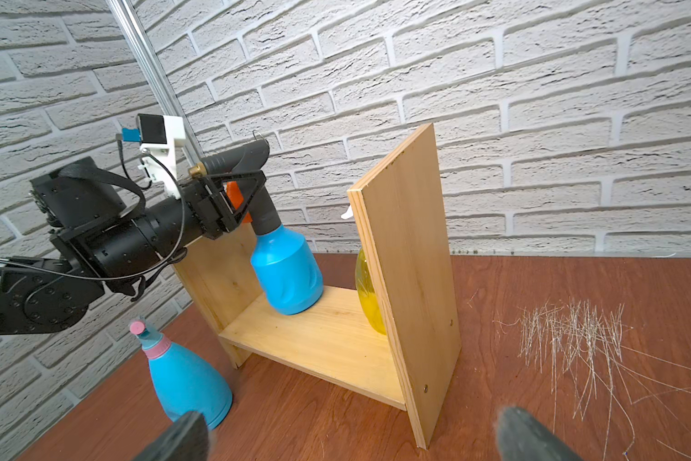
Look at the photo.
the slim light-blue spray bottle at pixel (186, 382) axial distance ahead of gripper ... 24.3 centimetres.
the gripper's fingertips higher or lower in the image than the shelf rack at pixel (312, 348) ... Lower.
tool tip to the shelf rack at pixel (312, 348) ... 35.1 centimetres.
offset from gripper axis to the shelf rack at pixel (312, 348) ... 6.4 centimetres to the left; 21.8 centimetres down.
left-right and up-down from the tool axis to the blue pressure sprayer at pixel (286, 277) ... 10.9 centimetres to the left; 15.1 centimetres down.
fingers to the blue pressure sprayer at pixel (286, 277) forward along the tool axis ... 33.5 centimetres.
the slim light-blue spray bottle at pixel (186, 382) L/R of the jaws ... Left.
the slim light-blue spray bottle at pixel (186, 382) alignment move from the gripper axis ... 23.9 centimetres to the left; 25.4 centimetres down.
